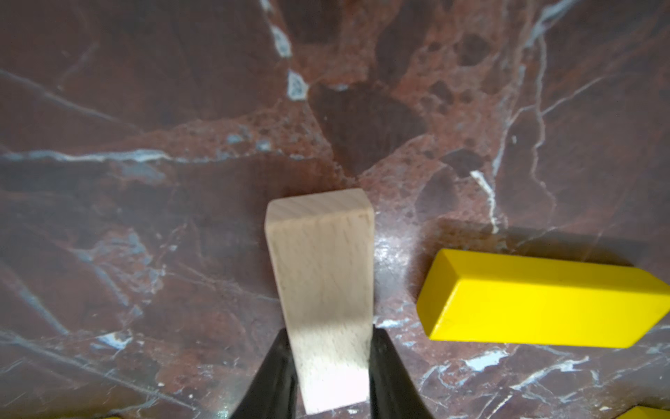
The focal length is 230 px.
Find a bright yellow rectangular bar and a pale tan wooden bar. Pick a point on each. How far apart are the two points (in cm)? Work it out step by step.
Bright yellow rectangular bar: pixel (537, 302), depth ≈ 8.1 cm
Pale tan wooden bar: pixel (321, 260), depth ≈ 6.6 cm
Gap in the image plane ≈ 7.6 cm
Depth gap = 8.1 - 6.6 = 1.5 cm
Straight-line distance = sqrt(gap in the image plane^2 + depth gap^2) = sqrt(7.6^2 + 1.5^2) = 7.7 cm
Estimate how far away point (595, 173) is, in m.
0.077
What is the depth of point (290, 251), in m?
0.063
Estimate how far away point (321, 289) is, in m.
0.070
